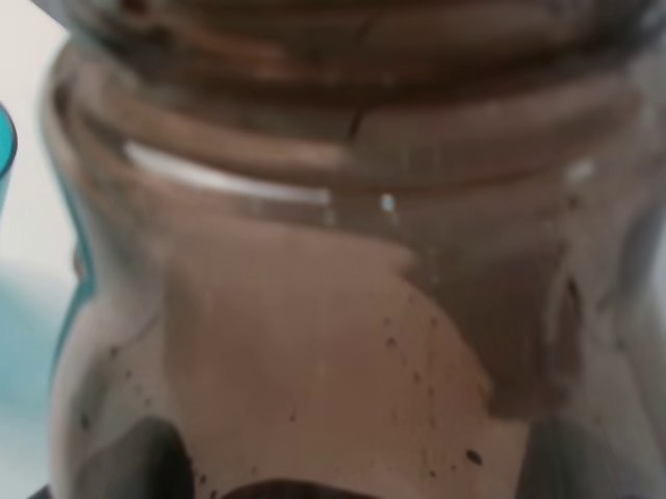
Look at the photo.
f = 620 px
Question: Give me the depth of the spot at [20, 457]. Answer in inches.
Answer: 9.9 inches

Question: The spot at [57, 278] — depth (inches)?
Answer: 12.0 inches

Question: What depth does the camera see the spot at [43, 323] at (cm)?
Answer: 28.9 centimeters

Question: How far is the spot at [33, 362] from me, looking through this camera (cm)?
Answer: 27.7 centimeters

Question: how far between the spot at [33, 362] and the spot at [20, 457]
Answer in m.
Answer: 0.043 meters

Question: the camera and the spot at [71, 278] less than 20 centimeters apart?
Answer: no

